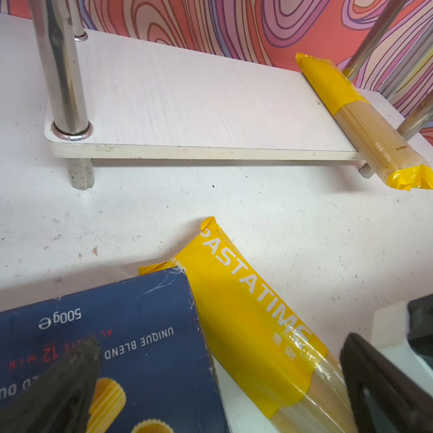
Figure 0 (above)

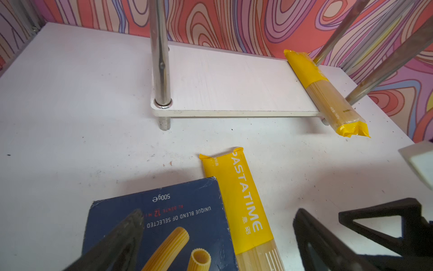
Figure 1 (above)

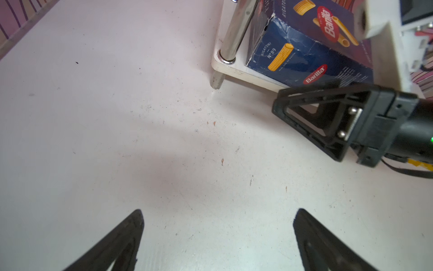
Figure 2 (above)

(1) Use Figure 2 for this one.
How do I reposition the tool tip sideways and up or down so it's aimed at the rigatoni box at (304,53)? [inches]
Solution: right by 4.8; up by 3.4
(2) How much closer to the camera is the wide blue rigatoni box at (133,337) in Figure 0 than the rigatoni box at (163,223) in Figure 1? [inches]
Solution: 1.2
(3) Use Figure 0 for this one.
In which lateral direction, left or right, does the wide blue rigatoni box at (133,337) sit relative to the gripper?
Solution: left
